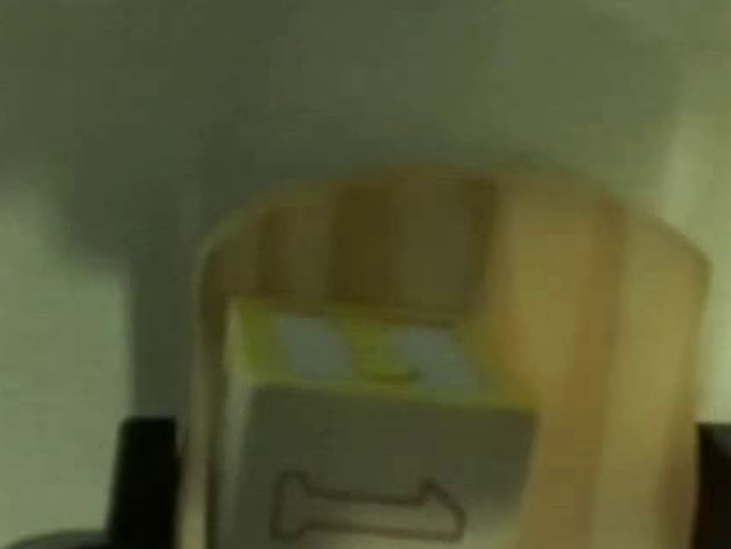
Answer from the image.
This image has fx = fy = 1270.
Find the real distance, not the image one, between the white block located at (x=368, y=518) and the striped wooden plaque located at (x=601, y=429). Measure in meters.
They're about 0.042 m apart.
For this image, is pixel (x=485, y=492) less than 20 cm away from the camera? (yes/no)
yes
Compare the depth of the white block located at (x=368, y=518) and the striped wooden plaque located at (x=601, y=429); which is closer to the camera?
The white block is closest.
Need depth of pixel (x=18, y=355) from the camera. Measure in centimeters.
The camera is 17.0 cm from pixel (x=18, y=355).
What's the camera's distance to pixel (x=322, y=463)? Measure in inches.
I'd say 5.0 in.
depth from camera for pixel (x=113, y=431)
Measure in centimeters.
17.5 cm from the camera.
